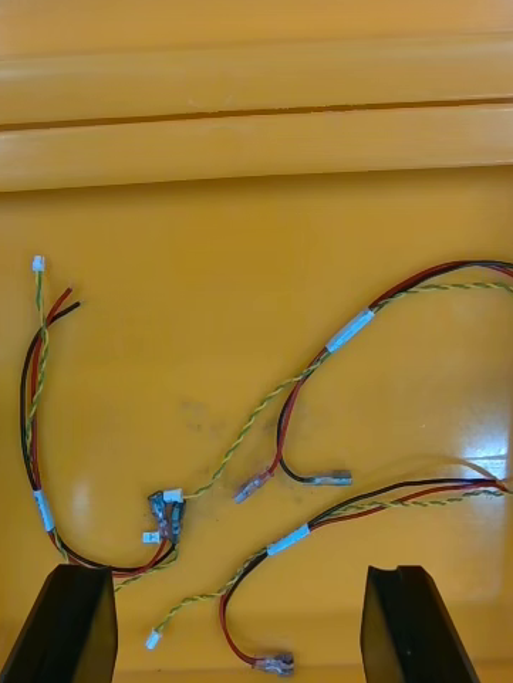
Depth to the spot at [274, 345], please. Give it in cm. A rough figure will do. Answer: 23 cm
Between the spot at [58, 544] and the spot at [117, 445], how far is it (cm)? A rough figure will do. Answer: 6 cm
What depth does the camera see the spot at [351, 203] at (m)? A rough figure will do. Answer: 0.21 m
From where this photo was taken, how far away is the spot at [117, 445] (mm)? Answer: 247 mm
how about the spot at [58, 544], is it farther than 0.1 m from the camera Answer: Yes
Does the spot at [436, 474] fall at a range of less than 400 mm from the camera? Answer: Yes
